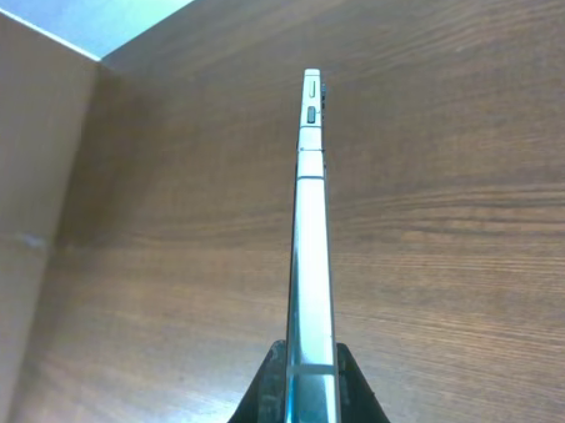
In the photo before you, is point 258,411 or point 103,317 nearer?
point 258,411

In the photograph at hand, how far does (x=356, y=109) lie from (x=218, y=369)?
0.31m

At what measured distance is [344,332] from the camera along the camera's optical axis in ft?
1.13

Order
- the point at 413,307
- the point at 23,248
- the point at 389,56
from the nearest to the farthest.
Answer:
the point at 413,307 < the point at 389,56 < the point at 23,248

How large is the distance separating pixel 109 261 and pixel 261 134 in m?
0.35

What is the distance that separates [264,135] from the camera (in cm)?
48.6

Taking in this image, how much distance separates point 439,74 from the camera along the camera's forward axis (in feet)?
1.14

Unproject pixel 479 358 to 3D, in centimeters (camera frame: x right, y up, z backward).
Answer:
(13.6, -10.2, -26.7)

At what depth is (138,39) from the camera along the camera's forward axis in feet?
2.69

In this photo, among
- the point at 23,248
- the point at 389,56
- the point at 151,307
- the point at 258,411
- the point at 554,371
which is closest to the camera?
the point at 258,411

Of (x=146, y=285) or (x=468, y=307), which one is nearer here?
(x=468, y=307)

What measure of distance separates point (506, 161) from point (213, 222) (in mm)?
338

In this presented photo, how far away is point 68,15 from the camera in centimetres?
79.2

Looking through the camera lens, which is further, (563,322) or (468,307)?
(468,307)

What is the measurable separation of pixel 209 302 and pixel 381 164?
25.5 cm

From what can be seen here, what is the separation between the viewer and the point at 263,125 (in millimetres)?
492

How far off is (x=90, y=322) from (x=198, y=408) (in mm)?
299

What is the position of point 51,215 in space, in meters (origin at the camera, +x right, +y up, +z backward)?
(-0.459, -0.008, -0.851)

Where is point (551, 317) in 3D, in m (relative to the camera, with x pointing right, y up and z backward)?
(0.173, -0.068, -0.244)

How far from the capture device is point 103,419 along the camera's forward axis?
0.56 metres

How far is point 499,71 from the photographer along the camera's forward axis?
310 millimetres

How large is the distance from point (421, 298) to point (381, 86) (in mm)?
205

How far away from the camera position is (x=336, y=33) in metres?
0.45
